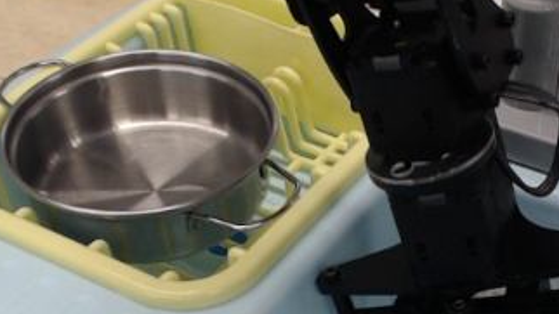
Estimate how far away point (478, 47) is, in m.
0.29
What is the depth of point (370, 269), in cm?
35.3
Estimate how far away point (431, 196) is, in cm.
31.4
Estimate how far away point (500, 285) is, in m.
0.33
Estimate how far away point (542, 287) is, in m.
0.34
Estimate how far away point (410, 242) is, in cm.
32.7
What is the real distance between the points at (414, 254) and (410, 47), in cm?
6.7
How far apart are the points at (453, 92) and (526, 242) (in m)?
0.07
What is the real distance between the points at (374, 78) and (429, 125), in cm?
2.0
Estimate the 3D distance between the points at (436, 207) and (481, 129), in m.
0.03
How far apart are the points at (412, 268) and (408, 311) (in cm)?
2.3
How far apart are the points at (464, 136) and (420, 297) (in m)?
0.07
